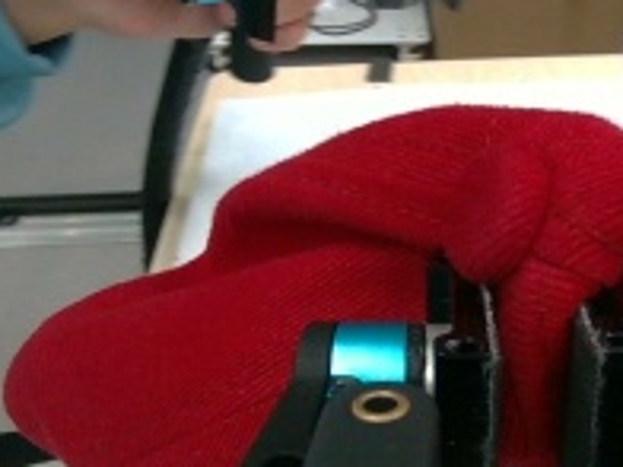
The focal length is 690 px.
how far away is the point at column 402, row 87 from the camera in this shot ~57.1 cm
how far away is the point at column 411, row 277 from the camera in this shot ~12.1 cm
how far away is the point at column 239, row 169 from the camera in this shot ~48.7 cm
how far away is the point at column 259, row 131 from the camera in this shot ~52.8 cm
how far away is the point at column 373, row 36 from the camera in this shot ~202.3 cm
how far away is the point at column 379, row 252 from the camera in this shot ~12.5 cm
